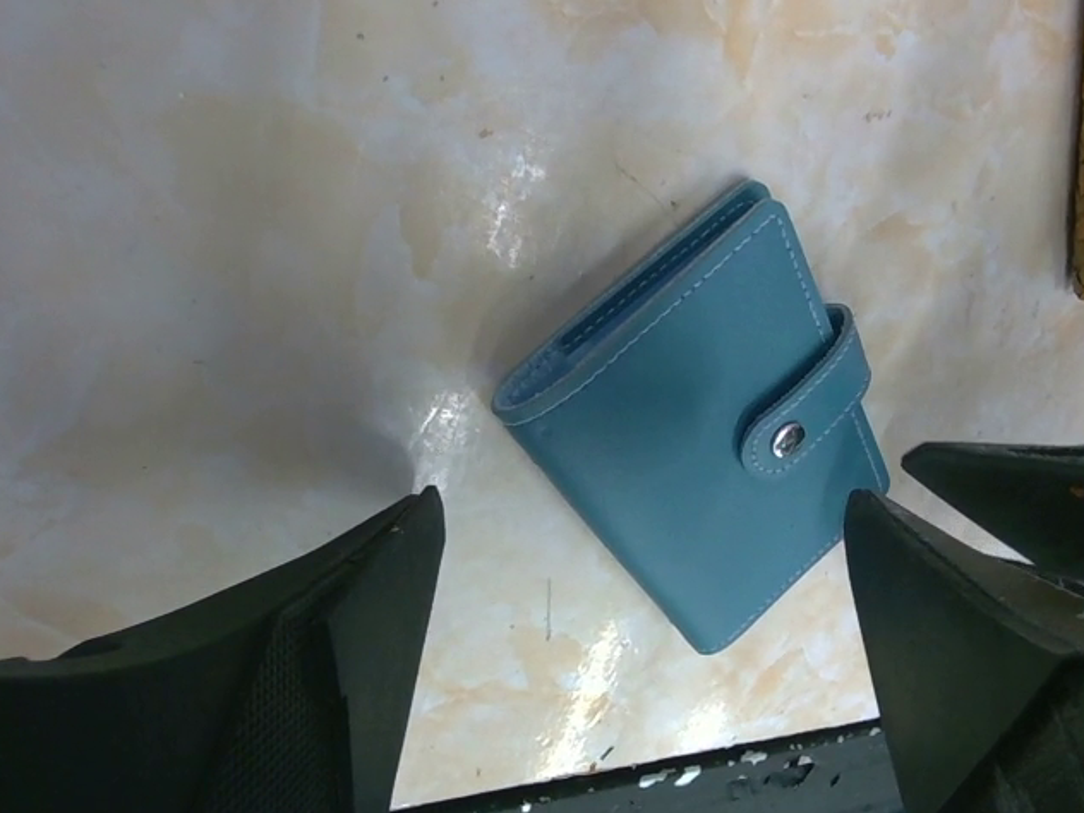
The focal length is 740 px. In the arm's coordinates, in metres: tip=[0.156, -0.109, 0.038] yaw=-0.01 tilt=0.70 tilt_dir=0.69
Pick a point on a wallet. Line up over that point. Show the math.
Wallet: pixel (681, 412)
Where the gripper would land: (606, 478)
Offset right in the picture: about 0.019 m
Offset up in the picture: about 0.011 m
Picture right, in the arm's axes = (cos(yaw), sin(yaw)) = (cos(-0.01), sin(-0.01)) = (1.000, -0.010)
Picture up, in the arm's axes = (-sin(yaw), cos(yaw)) = (0.010, 1.000)
Move = offset right * picture right + offset up * picture up = 0.019 * (1.000, -0.010) + 0.011 * (0.010, 1.000) = (0.019, 0.011) m
Goal = tip + move = (0.156, -0.109) + (0.019, 0.011) = (0.175, -0.098) m
Distance to move = sqrt(0.019^2 + 0.011^2) = 0.022 m
Lined up to begin with (within 0.02 m)? 0.022 >= 0.02, so no
